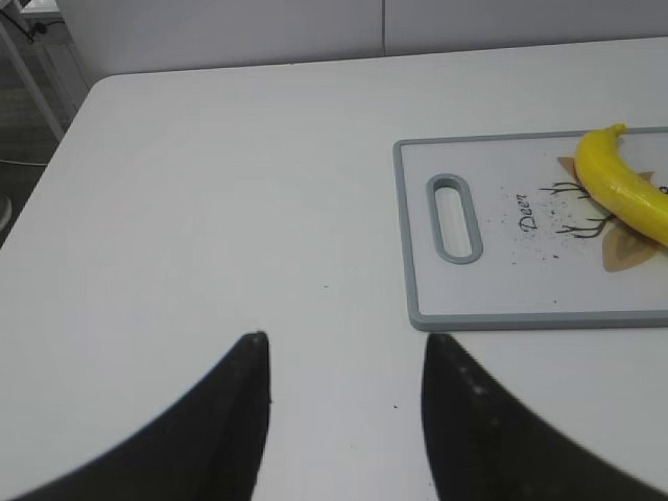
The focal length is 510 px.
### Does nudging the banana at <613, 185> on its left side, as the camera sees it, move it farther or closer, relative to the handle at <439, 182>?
farther

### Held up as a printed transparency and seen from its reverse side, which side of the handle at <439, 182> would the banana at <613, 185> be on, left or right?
left

